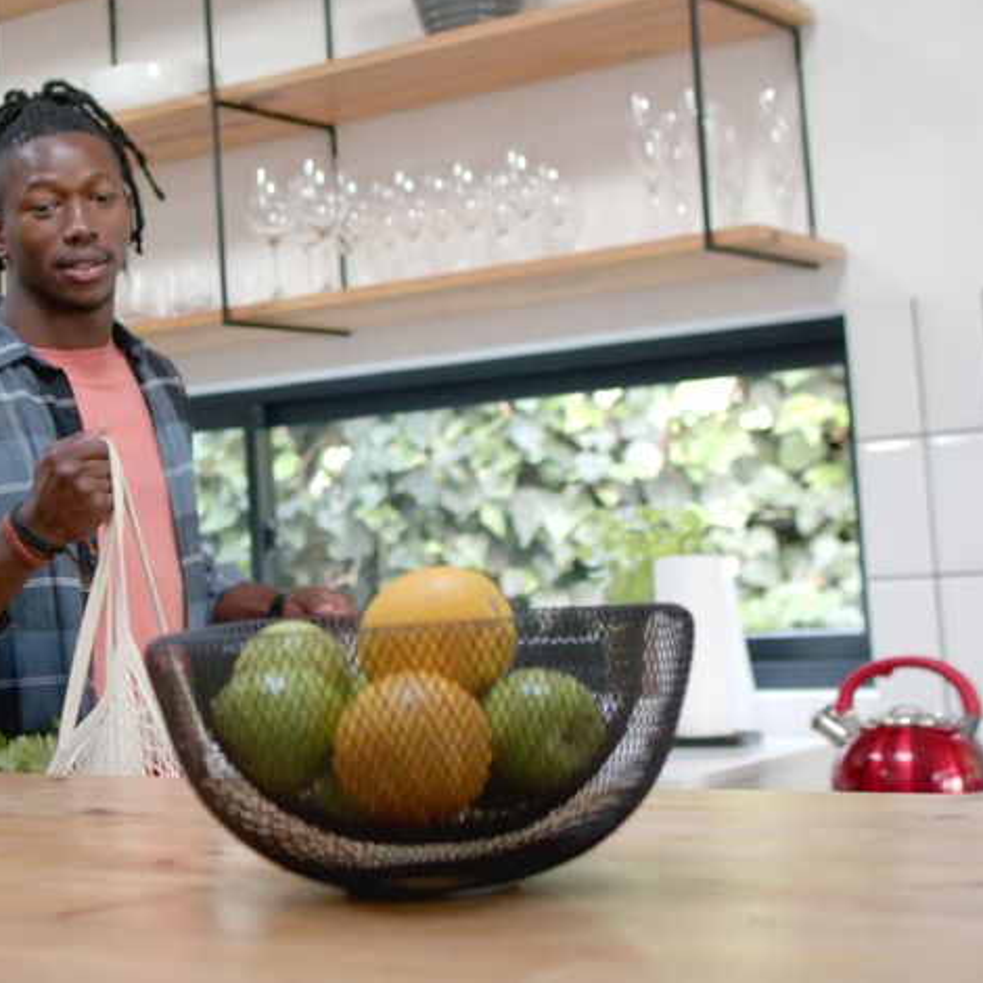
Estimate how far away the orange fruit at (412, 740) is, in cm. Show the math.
Edges: (332, 751), (493, 751)
Actual size ≈ 6.3 cm
Size in the image = 493 - 332 = 161 px
Focal length ≈ 2050 px
Distance from the camera = focal length × actual size / size in the image = 2050 × 6.3 / 161 = 80.2 cm
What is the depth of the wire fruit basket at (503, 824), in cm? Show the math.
Edges: (149, 677), (693, 649)
Actual size ≈ 22.0 cm
Size in the image = √((693 - 149)² + (677 - 649)²) = 545 px
Distance from the camera = focal length × actual size / size in the image = 2050 × 22.0 / 545 = 82.8 cm
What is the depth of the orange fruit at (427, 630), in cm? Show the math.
Edges: (358, 630), (517, 630)
Actual size ≈ 6.4 cm
Size in the image = 517 - 358 = 159 px
Distance from the camera = focal length × actual size / size in the image = 2050 × 6.4 / 159 = 82.5 cm
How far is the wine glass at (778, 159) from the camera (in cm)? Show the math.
Edges: (771, 87), (786, 228)
Actual size ≈ 20.5 cm
Size in the image = √((786 - 771)² + (228 - 87)²) = 142 px
Distance from the camera = focal length × actual size / size in the image = 2050 × 20.5 / 142 = 296.0 cm
